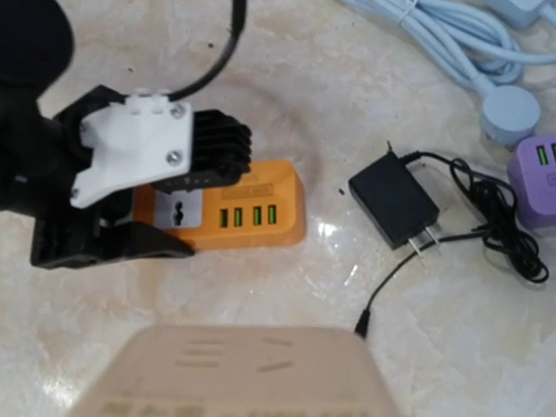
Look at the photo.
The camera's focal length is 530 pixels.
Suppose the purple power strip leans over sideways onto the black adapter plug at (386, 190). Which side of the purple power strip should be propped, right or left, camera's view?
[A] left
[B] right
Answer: [A] left
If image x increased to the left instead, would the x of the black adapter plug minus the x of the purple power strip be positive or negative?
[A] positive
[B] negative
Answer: [A] positive
